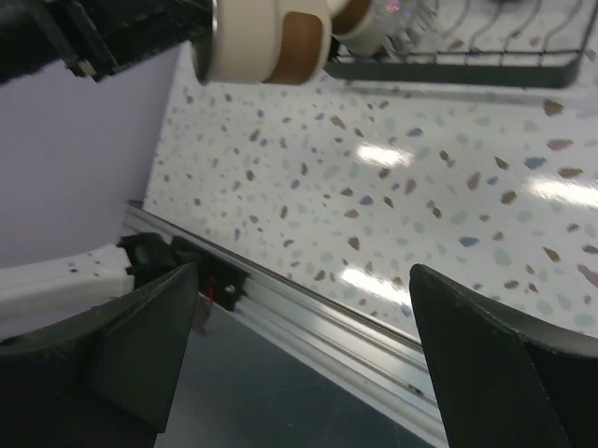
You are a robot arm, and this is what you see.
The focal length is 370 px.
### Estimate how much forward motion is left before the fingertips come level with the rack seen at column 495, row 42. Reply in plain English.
In the pointing direction, the distance still to close between the jaws and the rack seen at column 495, row 42 is 33.3 cm.

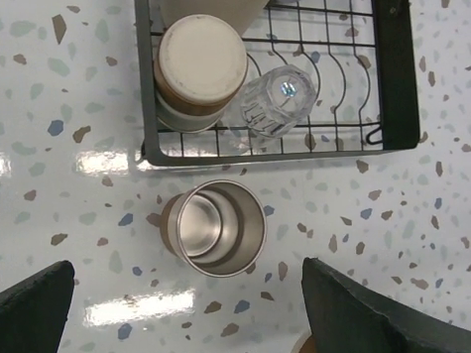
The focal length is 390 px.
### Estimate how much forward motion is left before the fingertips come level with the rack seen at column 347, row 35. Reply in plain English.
In the pointing direction, the distance still to close between the jaws and the rack seen at column 347, row 35 is 36.9 cm.

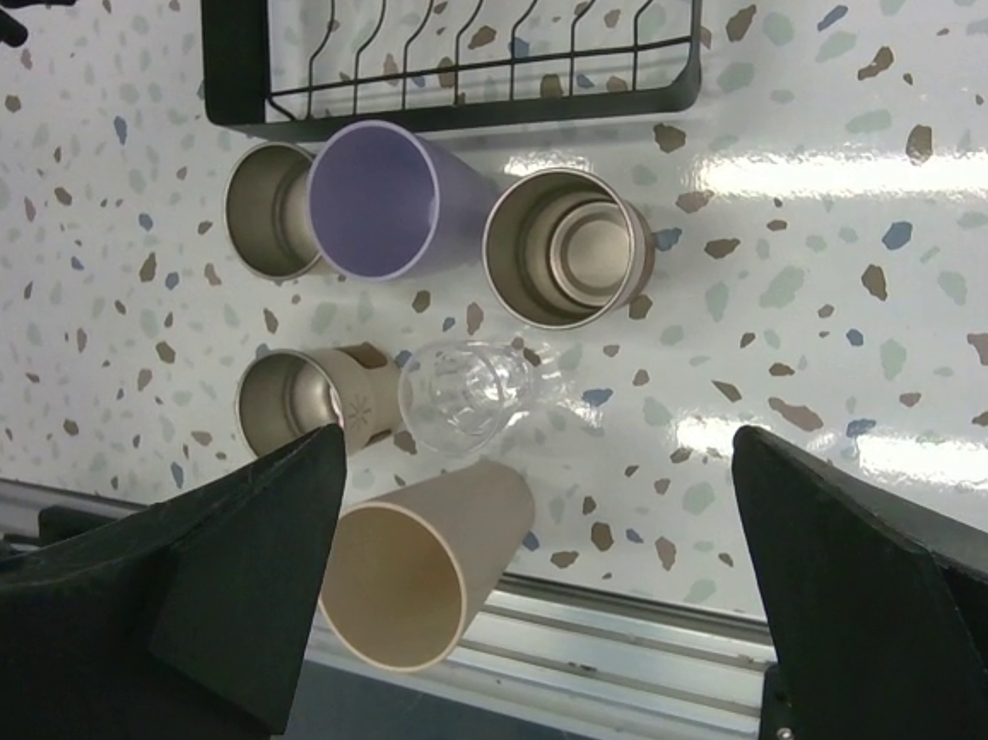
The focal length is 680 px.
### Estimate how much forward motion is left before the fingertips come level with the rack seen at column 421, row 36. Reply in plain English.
In the pointing direction, the distance still to close between the jaws and the rack seen at column 421, row 36 is 34.7 cm.

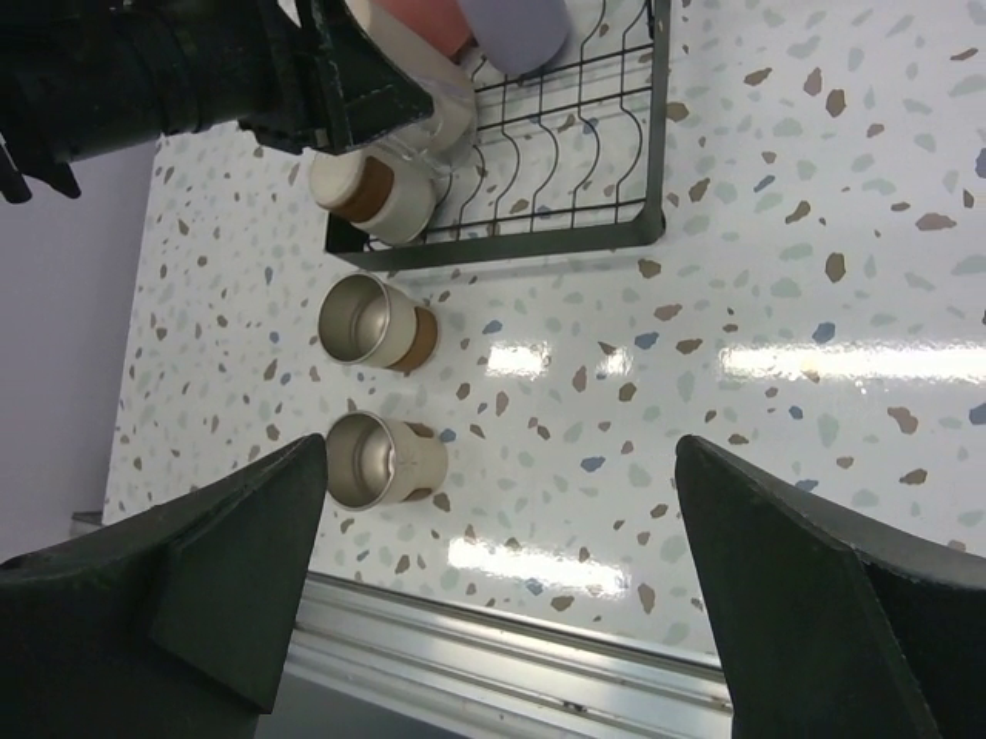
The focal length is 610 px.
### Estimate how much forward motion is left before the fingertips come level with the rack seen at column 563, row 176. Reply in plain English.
In the pointing direction, the distance still to close between the jaws and the rack seen at column 563, row 176 is 37.8 cm.

